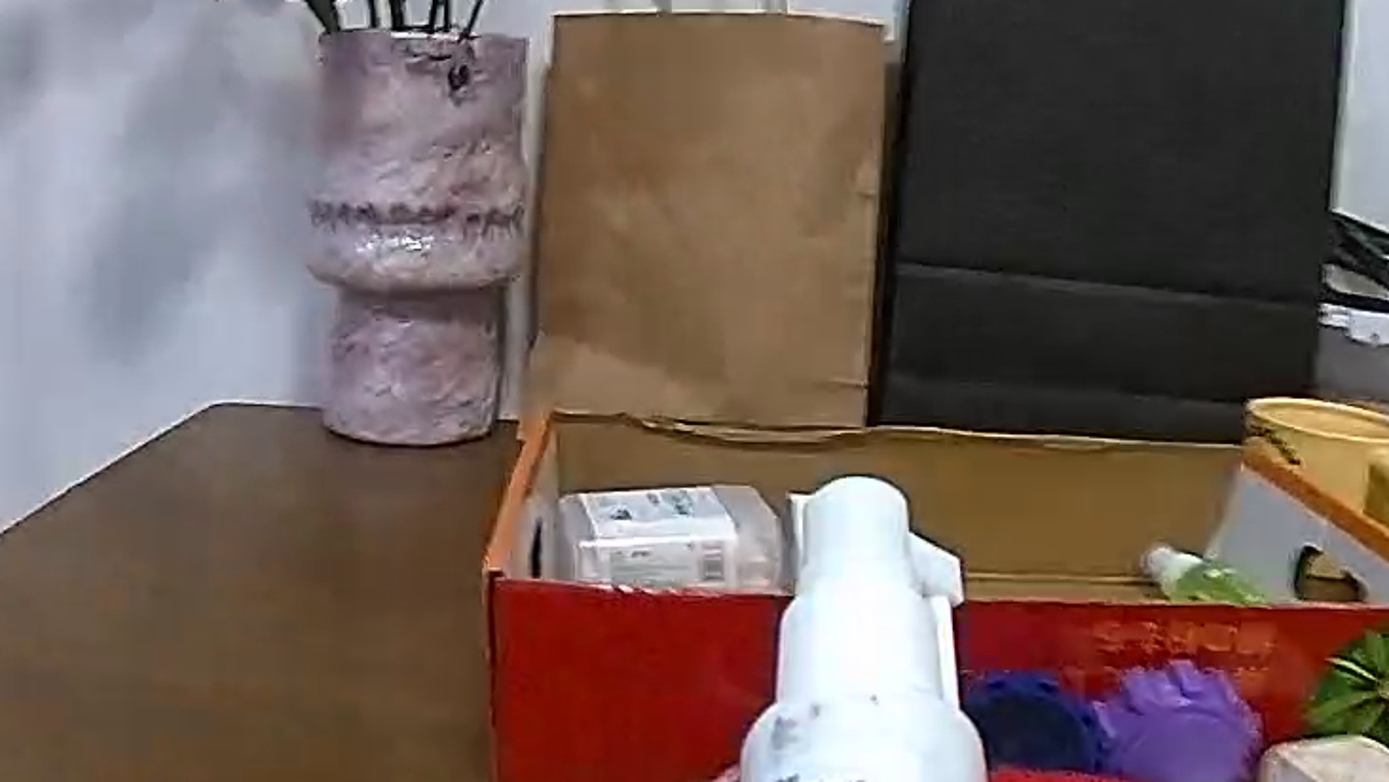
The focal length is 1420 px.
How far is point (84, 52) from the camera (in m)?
0.828
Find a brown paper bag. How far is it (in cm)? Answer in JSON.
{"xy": [708, 221], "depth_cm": 81.6}
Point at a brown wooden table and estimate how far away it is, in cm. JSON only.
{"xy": [25, 657], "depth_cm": 46.2}
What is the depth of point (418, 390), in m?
0.792
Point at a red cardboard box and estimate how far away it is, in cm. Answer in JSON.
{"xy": [651, 676], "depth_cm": 40.4}
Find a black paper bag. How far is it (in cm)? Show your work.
Location: (1116, 164)
Opposite edges: (884, 167), (1331, 200)
Apparent span = √((1331 − 884)² + (200 − 167)²) = 448 px
True span ≈ 25.9 cm
Distance from the camera = focal length × true span / apparent span = 1420 × 25.9 / 448 = 82.1 cm
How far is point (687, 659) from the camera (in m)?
0.403
